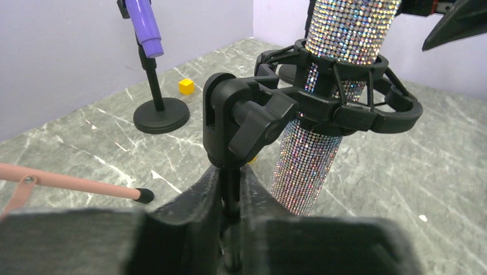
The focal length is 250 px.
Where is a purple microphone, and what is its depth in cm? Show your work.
Pixel: (144, 16)
Endpoints: (135, 30), (156, 23)
Span in the image = √((156 - 135)² + (30 - 23)²) = 22 px
True span ≈ 3.1 cm
Depth = focal length × true span / span in the image = 250 × 3.1 / 22 = 35.2 cm
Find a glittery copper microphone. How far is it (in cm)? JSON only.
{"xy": [350, 22], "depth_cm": 12.0}
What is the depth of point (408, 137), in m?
0.46
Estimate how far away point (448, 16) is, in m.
0.25
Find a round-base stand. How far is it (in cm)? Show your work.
Pixel: (154, 121)
Endpoints: (133, 120), (188, 111)
Span in the image = √((188 - 133)² + (120 - 111)²) = 56 px
True span ≈ 10.6 cm
Depth = focal length × true span / span in the image = 250 × 10.6 / 56 = 47.3 cm
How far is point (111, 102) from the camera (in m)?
0.55
